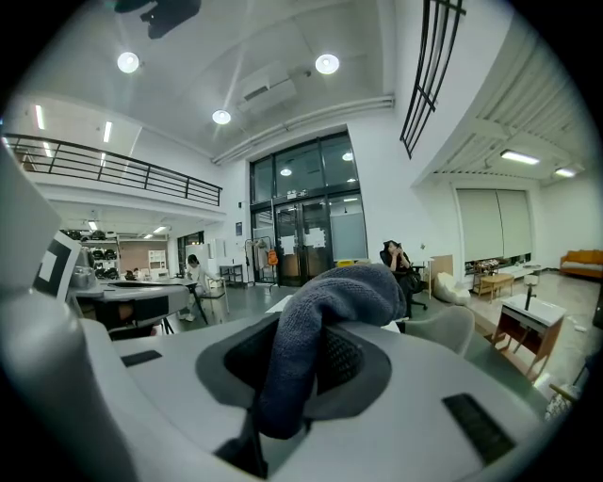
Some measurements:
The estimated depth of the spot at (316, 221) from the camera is 3.8 m.
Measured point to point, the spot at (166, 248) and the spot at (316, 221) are 7.4 m apart.
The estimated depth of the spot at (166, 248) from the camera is 5.7 m.
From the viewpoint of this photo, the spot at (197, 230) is 5.4 m away.
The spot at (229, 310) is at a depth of 2.5 m.
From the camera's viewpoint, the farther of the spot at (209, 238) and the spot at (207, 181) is the spot at (209, 238).
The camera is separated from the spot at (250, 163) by 4.7 m.
